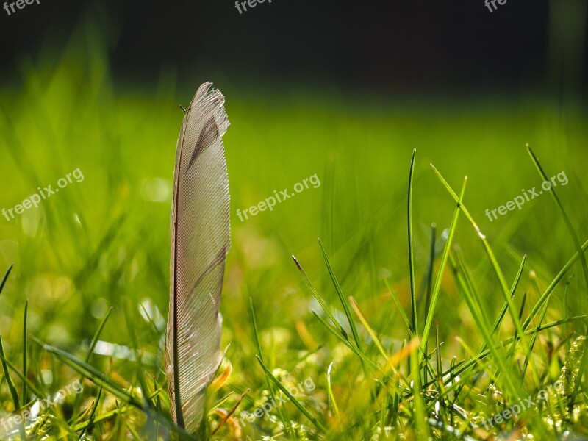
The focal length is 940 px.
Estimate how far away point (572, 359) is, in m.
0.290
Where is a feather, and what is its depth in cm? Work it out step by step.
Position in the image: (197, 256)
Opposite edges: (188, 430), (206, 83)
Apparent size = √((206 - 188)² + (430 - 83)²) = 347 px
Real size ≈ 9.7 cm
Distance = focal length · real size / apparent size = 940 · 9.7 / 347 = 26.3 cm
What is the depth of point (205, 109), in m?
0.257
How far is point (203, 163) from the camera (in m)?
0.259
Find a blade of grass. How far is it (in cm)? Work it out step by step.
Position in the image: (489, 256)
Opposite edges: (434, 165), (528, 348)
Apparent size = √((528 - 434)² + (348 - 165)²) = 206 px
Real size ≈ 5.6 cm
Distance = focal length · real size / apparent size = 940 · 5.6 / 206 = 25.6 cm
